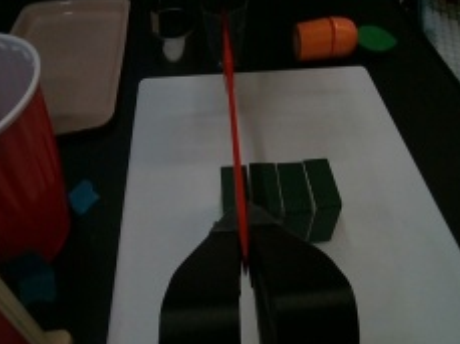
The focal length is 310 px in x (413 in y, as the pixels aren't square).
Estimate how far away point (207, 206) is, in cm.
25.5
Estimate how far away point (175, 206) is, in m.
0.255
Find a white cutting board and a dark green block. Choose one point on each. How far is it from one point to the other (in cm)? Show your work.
White cutting board: at (424, 318), depth ≈ 20.7 cm
Dark green block: at (324, 192), depth ≈ 21.8 cm
Difference across the image ≈ 9.1 cm
Depth difference = 21.8 − 20.7 = 1.1 cm
Total distance = √(difference across the image² + depth difference²) = √(9.1² + 1.1²) = 9.2 cm
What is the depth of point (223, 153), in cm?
28.8
